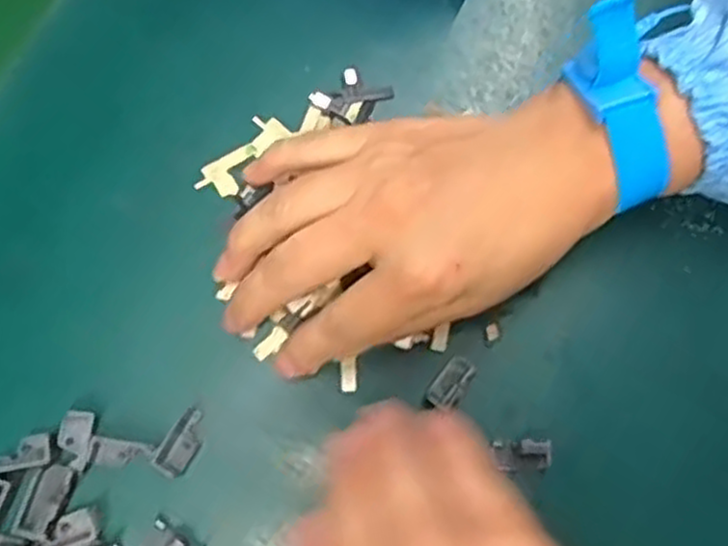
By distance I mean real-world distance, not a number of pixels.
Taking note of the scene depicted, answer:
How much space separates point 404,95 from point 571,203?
97mm

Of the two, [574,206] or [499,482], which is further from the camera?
[574,206]

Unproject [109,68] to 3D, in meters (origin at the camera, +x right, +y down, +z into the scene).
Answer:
(-0.105, -0.085, 0.323)

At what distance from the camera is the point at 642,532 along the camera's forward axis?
0.292 meters

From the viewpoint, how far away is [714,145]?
0.828 ft

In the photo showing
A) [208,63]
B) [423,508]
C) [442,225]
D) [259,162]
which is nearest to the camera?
[423,508]

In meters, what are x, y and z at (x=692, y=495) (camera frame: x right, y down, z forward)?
(0.125, 0.084, 0.291)

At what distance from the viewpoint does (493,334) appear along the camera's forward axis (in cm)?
30.3

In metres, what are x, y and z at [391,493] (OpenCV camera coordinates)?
(0.009, 0.061, 0.228)

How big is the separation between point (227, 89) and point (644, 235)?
18.6 centimetres

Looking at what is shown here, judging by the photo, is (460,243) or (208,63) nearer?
(460,243)

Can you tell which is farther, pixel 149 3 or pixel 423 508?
pixel 149 3

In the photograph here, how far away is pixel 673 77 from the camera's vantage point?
0.252 meters

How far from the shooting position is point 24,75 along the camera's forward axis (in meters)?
0.322

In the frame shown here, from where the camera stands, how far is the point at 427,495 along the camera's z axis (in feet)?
0.742

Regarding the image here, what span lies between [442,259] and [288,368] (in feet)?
0.257

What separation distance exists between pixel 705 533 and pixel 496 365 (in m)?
0.098

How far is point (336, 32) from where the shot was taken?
1.059ft

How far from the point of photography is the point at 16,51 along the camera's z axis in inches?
12.97

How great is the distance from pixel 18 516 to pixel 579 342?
20.7 cm

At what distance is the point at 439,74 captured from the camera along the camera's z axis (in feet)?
1.059

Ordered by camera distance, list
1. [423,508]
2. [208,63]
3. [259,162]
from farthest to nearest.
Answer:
[208,63] > [259,162] > [423,508]

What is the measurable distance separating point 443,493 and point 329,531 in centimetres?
3.4
